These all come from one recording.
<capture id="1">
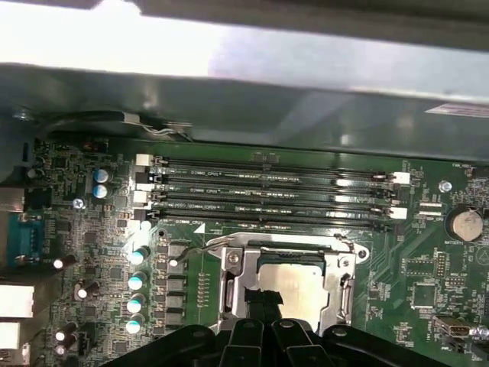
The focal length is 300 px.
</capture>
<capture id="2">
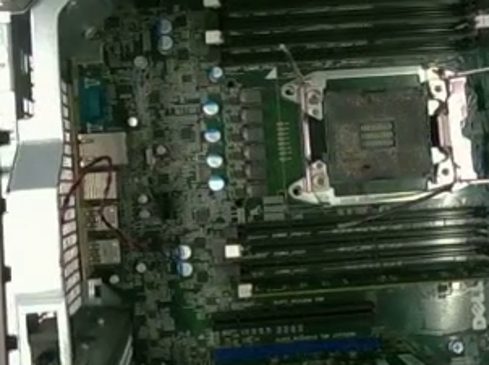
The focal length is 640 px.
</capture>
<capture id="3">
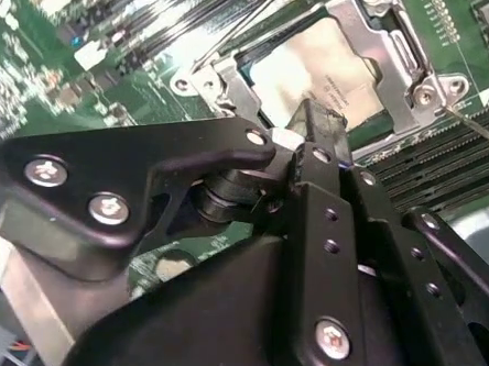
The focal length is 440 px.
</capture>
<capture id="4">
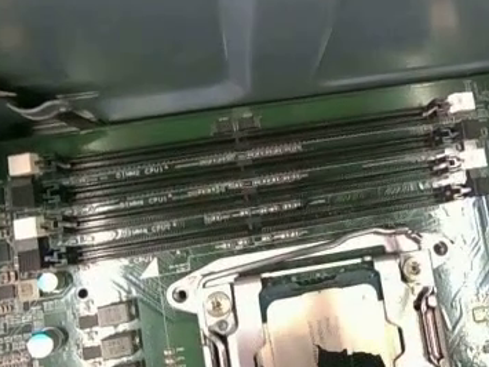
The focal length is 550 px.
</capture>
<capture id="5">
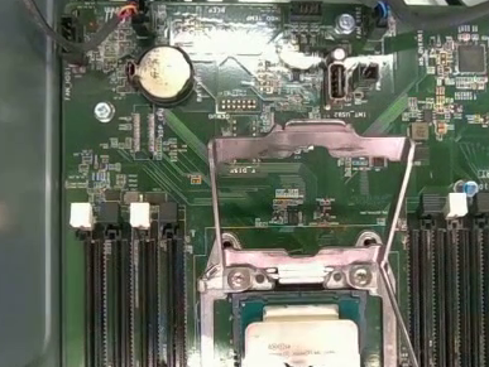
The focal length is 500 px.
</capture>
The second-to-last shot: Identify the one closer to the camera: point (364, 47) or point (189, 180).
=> point (364, 47)
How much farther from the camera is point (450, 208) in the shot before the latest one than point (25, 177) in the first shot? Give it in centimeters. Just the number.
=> 2.8
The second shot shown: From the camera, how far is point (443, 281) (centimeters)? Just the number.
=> 36.9
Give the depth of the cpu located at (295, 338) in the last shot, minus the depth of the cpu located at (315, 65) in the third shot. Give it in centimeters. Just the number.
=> 2.6
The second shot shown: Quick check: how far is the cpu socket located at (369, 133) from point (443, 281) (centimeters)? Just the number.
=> 9.3
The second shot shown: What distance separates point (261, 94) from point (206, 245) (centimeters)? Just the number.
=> 9.0
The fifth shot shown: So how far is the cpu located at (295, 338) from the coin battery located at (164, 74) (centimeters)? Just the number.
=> 11.2
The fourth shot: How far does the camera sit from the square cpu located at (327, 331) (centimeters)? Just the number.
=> 18.6
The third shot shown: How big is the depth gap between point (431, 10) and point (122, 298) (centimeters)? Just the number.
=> 7.4
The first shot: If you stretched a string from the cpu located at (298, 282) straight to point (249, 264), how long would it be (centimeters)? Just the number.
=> 3.2
